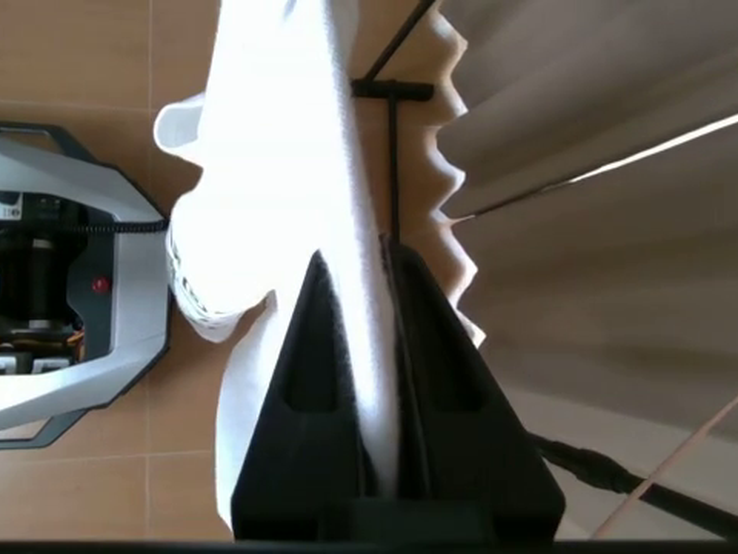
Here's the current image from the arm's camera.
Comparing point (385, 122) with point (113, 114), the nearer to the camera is point (113, 114).
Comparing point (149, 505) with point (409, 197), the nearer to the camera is point (149, 505).
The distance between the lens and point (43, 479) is 1.044 m.
